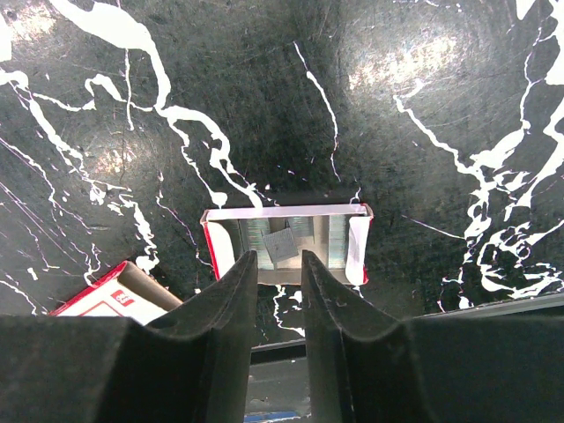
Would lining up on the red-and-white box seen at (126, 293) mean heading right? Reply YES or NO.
NO
